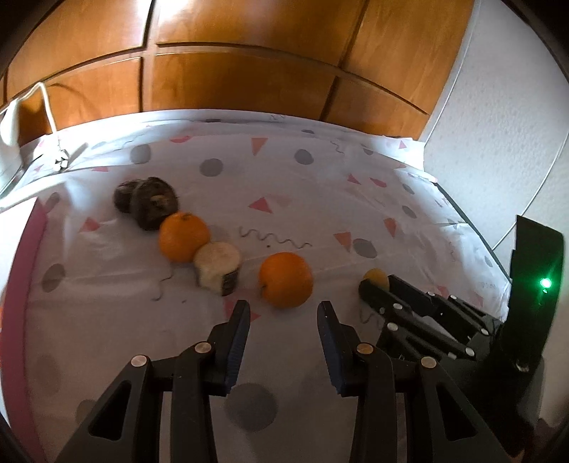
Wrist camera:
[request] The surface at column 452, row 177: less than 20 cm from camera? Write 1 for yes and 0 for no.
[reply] 0
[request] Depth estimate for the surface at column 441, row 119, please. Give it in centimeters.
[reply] Maybe 46.0 cm.
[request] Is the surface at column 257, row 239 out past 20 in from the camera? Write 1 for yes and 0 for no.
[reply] 0
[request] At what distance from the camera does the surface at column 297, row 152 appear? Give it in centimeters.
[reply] That's 30.5 cm.
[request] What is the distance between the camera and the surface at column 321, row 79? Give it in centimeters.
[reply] Approximately 35.3 cm.
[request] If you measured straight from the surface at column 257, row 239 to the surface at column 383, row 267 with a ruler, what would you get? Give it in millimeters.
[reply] Somewhere around 133 mm.
